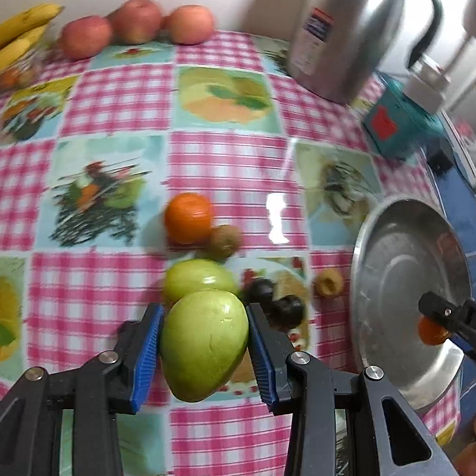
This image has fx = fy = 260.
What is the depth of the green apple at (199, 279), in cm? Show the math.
Physical size ≈ 4.8 cm
Endpoints: (162, 286), (232, 273)
Apparent size = sqrt((232 - 162)^2 + (286 - 273)^2) = 71 px
Depth = focal length * physical size / apparent size = 260 * 4.8 / 71 = 17.6 cm
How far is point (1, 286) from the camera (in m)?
0.18
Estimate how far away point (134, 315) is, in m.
0.19
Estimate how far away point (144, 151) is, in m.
0.23
